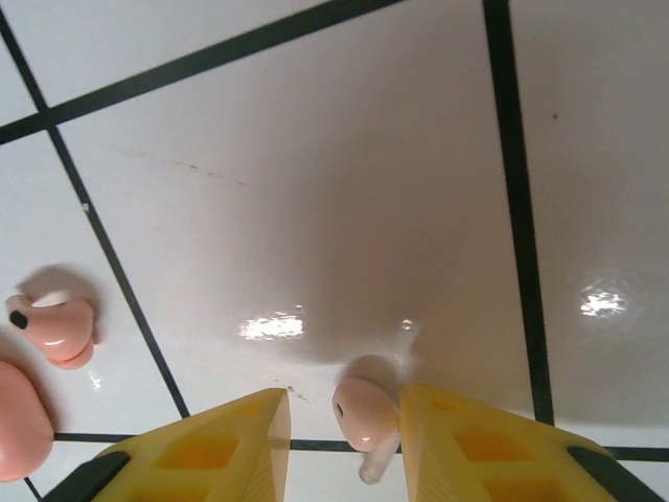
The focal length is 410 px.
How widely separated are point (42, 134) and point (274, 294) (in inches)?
2.72

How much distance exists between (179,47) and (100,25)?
1.9cm

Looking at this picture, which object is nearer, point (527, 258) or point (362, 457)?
point (527, 258)

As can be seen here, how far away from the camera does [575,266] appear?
77 mm

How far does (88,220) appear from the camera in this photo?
0.349ft

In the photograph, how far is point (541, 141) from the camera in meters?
0.071

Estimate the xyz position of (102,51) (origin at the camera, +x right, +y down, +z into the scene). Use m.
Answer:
(-0.049, -0.043, 0.087)

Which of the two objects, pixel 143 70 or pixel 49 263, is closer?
pixel 143 70

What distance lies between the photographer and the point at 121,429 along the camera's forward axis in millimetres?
139

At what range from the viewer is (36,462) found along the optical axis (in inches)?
5.54

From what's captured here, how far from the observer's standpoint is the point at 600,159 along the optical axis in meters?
0.069

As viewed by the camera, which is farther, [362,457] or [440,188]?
[362,457]

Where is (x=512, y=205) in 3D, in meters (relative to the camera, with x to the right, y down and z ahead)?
(0.033, -0.009, 0.076)

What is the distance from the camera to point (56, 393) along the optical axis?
14.2 cm

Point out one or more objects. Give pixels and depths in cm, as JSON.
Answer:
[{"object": "loose earbud", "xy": [366, 411], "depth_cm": 9.6}, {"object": "tile", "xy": [314, 157], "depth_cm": 8.3}]

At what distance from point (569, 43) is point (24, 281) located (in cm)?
14.9

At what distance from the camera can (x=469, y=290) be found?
8.5 centimetres
